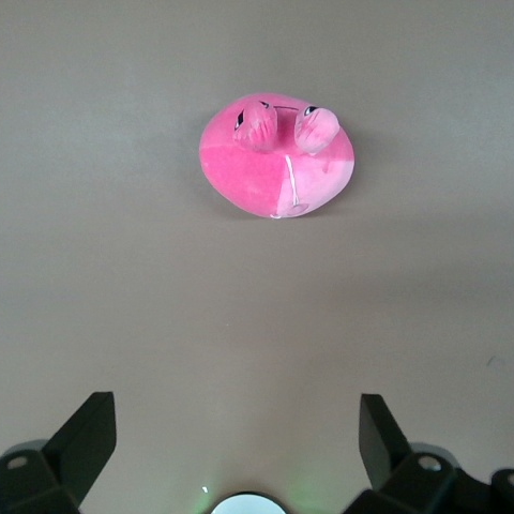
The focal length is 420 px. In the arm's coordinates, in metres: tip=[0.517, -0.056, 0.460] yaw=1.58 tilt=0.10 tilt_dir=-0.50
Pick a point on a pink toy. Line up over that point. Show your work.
Pink toy: pixel (275, 160)
Spot straight below the gripper: (272, 249)
Offset right in the image ≈ 0.010 m
Offset up in the image ≈ 0.120 m
Image right, in the arm's axes = (cos(yaw), sin(yaw)) = (cos(1.58), sin(1.58)) = (-0.009, 1.000)
Image up, in the arm's axes = (-sin(yaw), cos(yaw)) = (-1.000, -0.009)
Move = offset right * image right + offset up * image up = 0.010 * (-0.009, 1.000) + 0.120 * (-1.000, -0.009) = (-0.120, 0.009) m
Target = tip + move = (0.517, -0.056) + (-0.120, 0.009) = (0.397, -0.047) m
Distance to move = sqrt((-0.120)^2 + 0.009^2) = 0.120 m
Lined up already (within 0.02 m)? 0.120 >= 0.02, so no
